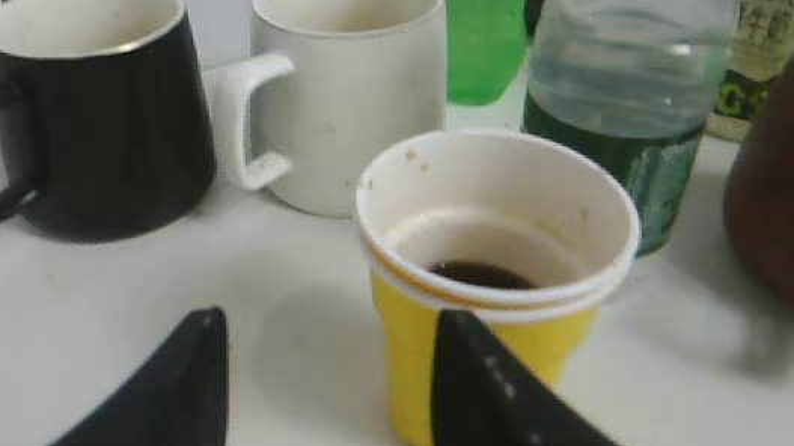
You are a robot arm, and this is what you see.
[request] In which direction, left or right, would the black mug travel across the frame if it were brought toward the middle?
[reply] right
[request] Someone behind the camera is looking at the cup. Which way should they turn their head to see the black mug, right or left?
[reply] left
